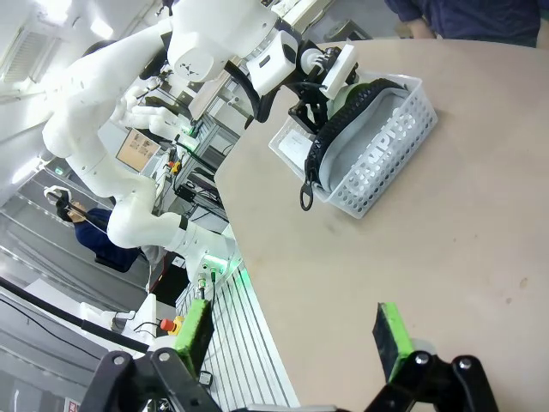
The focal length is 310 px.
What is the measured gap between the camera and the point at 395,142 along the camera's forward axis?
384mm

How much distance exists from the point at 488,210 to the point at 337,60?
0.819ft

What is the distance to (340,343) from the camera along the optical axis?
376 millimetres

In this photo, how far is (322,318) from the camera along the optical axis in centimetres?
42.6

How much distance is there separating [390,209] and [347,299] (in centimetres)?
13.6

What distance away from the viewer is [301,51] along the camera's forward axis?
1.168 ft

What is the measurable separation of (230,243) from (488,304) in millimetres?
822

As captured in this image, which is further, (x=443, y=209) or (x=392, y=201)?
(x=392, y=201)

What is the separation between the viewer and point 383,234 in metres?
0.402

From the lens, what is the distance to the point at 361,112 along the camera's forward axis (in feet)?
1.295

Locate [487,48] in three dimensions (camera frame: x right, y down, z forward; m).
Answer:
(0.327, -0.251, 0.337)

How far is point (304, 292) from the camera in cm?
49.1

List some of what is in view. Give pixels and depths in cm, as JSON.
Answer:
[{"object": "desk", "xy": [480, 258], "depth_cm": 26.3}]

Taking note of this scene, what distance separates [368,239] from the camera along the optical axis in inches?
16.61

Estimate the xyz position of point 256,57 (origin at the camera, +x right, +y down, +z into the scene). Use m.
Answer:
(-0.016, -0.201, 0.365)

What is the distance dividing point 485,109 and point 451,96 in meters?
0.073

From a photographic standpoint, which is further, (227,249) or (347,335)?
(227,249)

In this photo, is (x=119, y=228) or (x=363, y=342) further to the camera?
(x=119, y=228)
